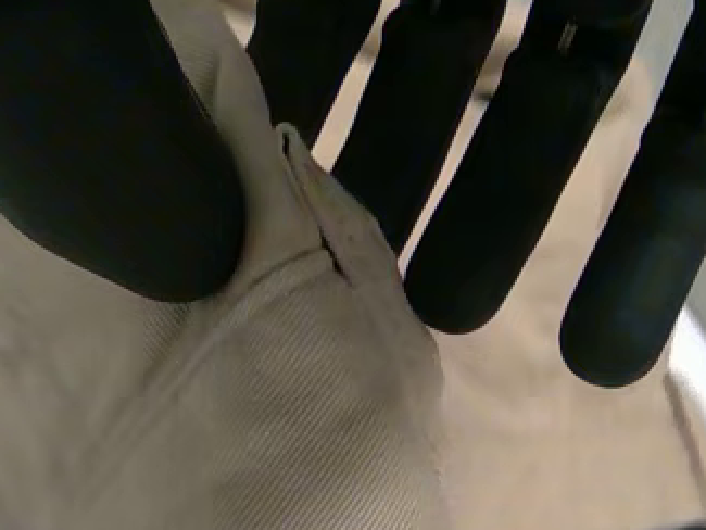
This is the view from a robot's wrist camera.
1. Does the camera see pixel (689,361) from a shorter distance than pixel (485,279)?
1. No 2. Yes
1
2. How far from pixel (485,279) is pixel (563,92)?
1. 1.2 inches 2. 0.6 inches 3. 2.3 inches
1
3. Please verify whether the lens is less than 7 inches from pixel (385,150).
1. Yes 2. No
1
